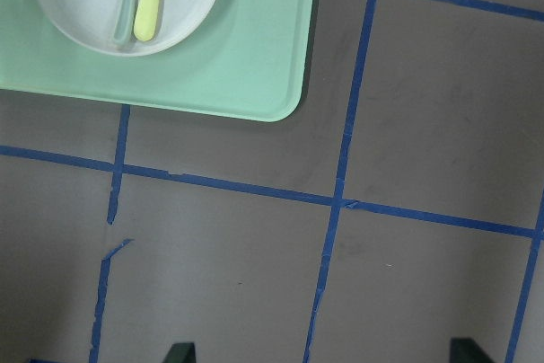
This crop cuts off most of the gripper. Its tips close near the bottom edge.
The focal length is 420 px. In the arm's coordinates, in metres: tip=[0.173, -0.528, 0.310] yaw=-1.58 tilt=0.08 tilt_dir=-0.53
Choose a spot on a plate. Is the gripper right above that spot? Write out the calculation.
Plate: at (83, 10)
Going straight down, the gripper lands at: (291, 241)
Error right in the picture ~ -0.216 m
Error up in the picture ~ 0.253 m
Picture right, in the arm's axes = (cos(yaw), sin(yaw)) = (cos(-1.58), sin(-1.58)) = (-0.009, -1.000)
Picture up, in the arm's axes = (-sin(yaw), cos(yaw)) = (1.000, -0.009)
Move = error right * picture right + error up * picture up = -0.216 * (-0.009, -1.000) + 0.253 * (1.000, -0.009) = (0.255, 0.214) m
Goal = tip + move = (0.173, -0.528) + (0.255, 0.214) = (0.428, -0.314) m
Distance to move = sqrt(0.255**2 + 0.214**2) = 0.333 m
Lined up (within 0.02 m)? 0.333 >= 0.02, so no
